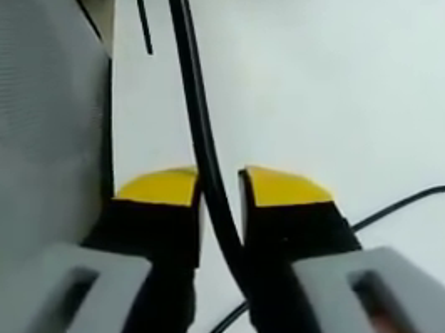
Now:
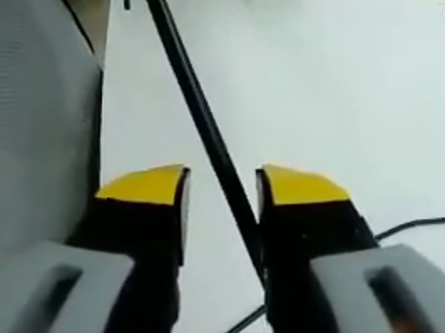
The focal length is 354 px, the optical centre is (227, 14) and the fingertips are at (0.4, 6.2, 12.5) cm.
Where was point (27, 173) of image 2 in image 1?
[37, 167]
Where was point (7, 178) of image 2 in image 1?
[17, 172]
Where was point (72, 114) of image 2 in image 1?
[82, 102]
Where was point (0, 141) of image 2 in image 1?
[9, 131]
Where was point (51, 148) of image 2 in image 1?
[60, 139]
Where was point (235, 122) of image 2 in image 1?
[244, 101]
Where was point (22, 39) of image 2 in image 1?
[28, 26]
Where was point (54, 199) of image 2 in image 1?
[66, 193]
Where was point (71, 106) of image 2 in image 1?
[80, 93]
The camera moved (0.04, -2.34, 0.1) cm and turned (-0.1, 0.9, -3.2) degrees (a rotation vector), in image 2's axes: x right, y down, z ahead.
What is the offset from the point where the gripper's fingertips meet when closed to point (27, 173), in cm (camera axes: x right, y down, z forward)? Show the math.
In image 1: (37, 167)
Lens distortion: too large to triangulate
Estimated depth ≈ 23.2 cm
Right of the camera ≈ -16.2 cm
Down from the camera ≈ 12.9 cm
From the fingertips = (right, down, depth) − fingertips = (-16.2, 12.9, 23.2) − (0.4, 6.2, 12.5) = (-16.6, 6.7, 10.7) cm
Between the fingers? no
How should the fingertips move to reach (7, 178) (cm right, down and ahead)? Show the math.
In image 1: (17, 172)
Lens distortion: too large to triangulate
Estimated depth ≈ 20.8 cm
Right of the camera ≈ -16.6 cm
Down from the camera ≈ 12.4 cm
From the fingertips = (right, down, depth) − fingertips = (-16.6, 12.4, 20.8) − (0.4, 6.2, 12.5) = (-17.0, 6.2, 8.3) cm
Between the fingers? no
